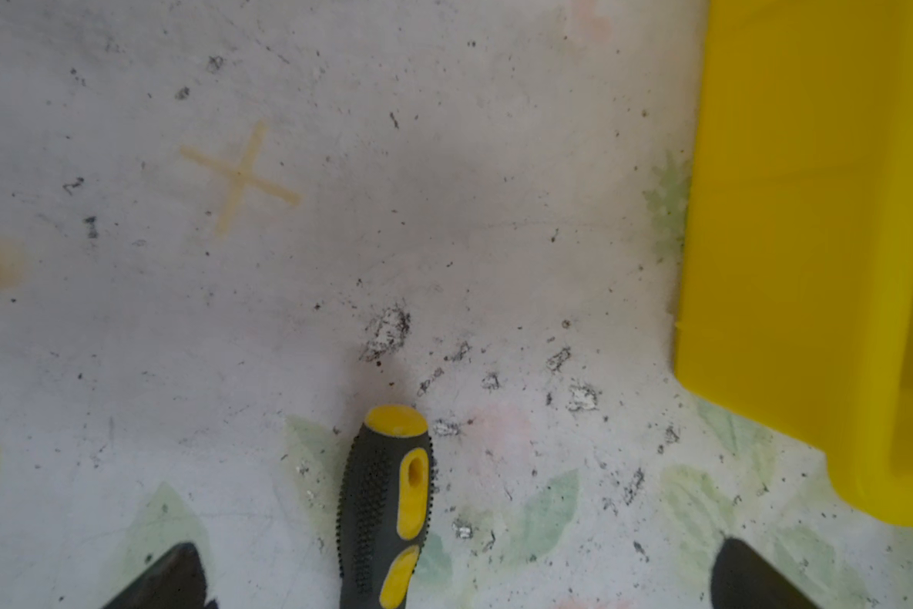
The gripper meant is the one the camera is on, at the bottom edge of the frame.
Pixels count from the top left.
Give the horizontal offset in the image from the fingertips to the screwdriver. In cm, please. Digits only. Count right as positive.
-1.9

How far forward until the jaws are level with the screwdriver? In cm, please. Digits only.
4.4

